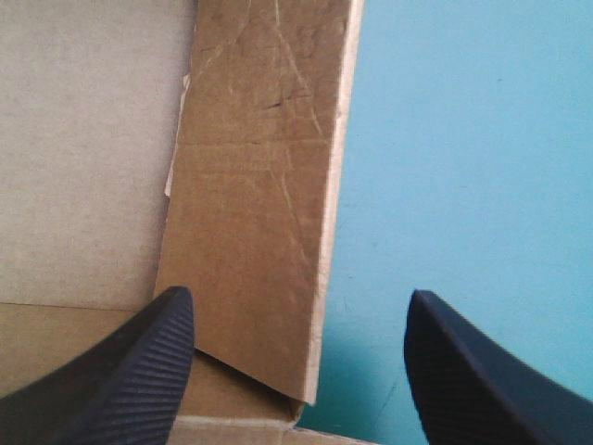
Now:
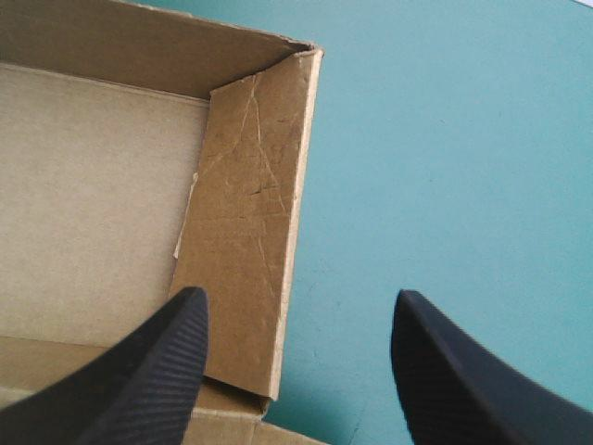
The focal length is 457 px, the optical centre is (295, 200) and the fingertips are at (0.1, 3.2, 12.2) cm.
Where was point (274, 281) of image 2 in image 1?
[307, 241]
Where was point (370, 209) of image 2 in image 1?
[418, 124]
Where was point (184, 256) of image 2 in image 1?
[178, 194]
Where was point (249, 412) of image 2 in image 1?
[276, 417]
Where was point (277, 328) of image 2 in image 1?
[313, 310]
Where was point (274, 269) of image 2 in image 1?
[307, 224]
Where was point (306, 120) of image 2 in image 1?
out of view
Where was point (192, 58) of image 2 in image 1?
out of view
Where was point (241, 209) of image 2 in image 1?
[253, 130]
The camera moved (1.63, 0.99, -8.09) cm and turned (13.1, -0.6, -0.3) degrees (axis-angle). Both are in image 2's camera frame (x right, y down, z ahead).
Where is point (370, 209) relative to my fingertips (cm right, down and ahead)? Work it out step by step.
In image 1: (418, 124)
Lens distortion: small
Corrected for the turn = (418, 124) rotated by (-13.1, 0.6, 0.3) degrees = (422, 230)
Shift in x = 422 − 370 = 52 px
Pixels from centre = 422 − 295 = 127 px
Depth = (focal length × move right − pixels from centre × move ahead) ÷ shift = (457 × 1.63 − 127 × (-8.09)) ÷ 52 = (744.91 − (-1027.43)) ÷ 52 = 1772.34 ÷ 52 = 34.1 cm
Right of the camera = (x − centre x) × depth ÷ focal length = (370 − 295) × 34.1 ÷ 457 = 5.6 cm
Down from the camera = (y − centre y) × depth ÷ focal length = (209 − 200) × 34.1 ÷ 457 = 0.7 cm
From the fingertips = (right, down, depth) − fingertips = (5.6, 0.7, 34.1) − (0.1, 3.2, 12.2) = (5.5, -2.5, 21.9) cm
If I closed now, would that point be between the fingertips? no
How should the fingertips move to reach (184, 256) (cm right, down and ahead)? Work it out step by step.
In image 1: (178, 194)
Lens distortion: small
Corrected for the turn = (178, 194) rotated by (-13.1, 0.6, 0.3) degrees = (180, 299)
Shift in y = 299 − 256 = 43 px
Pixels from centre = 299 − 200 = 99 px
Depth = (focal length × move down − pixels from centre × move ahead) ÷ shift = (457 × 0.99 − 99 × (-8.09)) ÷ 43 = (452.43 − (-800.91)) ÷ 43 = 1253.34 ÷ 43 = 29.1 cm
Right of the camera = (x − centre x) × depth ÷ focal length = (184 − 295) × 29.1 ÷ 457 = -7.1 cm
Down from the camera = (y − centre y) × depth ÷ focal length = (256 − 200) × 29.1 ÷ 457 = 3.6 cm
From the fingertips = (right, down, depth) − fingertips = (-7.1, 3.6, 29.1) − (0.1, 3.2, 12.2) = (-7.2, 0.4, 16.9) cm
If I closed now, would that point be between the fingertips? no
